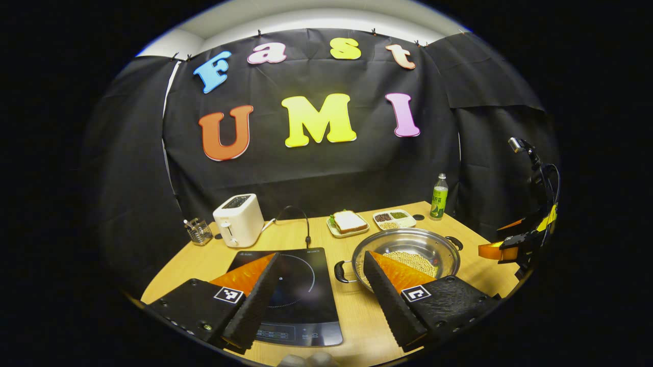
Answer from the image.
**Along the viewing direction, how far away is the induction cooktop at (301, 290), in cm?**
26.3cm.

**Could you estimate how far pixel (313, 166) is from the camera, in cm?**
73.9cm.

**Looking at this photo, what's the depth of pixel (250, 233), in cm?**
49.6cm.

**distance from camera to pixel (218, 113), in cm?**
60.6cm.

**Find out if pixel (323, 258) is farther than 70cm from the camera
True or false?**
False.

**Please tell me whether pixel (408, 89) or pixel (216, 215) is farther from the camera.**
Pixel (408, 89).

